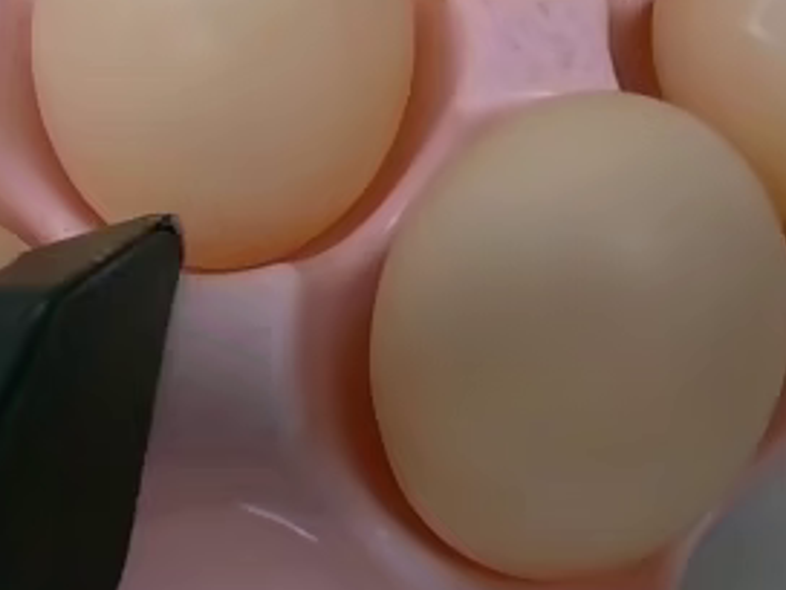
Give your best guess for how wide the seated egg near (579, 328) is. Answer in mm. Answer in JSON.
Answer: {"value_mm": 36}
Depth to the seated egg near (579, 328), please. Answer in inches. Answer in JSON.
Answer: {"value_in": 3.6}
